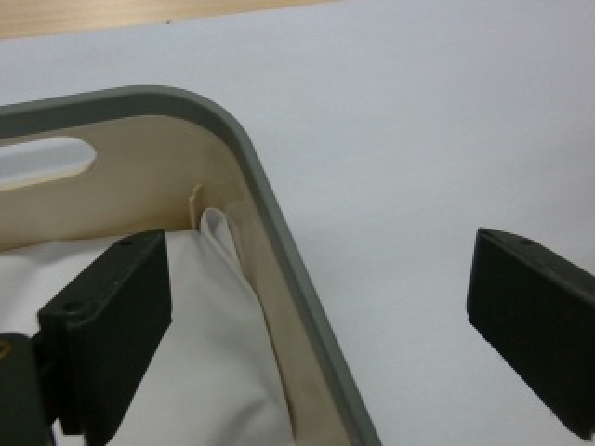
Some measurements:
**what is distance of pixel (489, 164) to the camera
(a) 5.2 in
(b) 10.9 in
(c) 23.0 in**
(b) 10.9 in

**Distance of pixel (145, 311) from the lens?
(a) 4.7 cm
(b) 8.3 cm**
(b) 8.3 cm

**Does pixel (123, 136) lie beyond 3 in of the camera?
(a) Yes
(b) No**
(a) Yes

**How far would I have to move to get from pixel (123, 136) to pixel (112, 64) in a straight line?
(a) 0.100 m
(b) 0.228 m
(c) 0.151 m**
(c) 0.151 m

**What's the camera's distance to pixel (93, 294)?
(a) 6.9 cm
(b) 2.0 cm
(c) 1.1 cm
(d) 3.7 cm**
(a) 6.9 cm

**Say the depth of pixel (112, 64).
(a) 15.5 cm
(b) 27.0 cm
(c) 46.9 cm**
(b) 27.0 cm

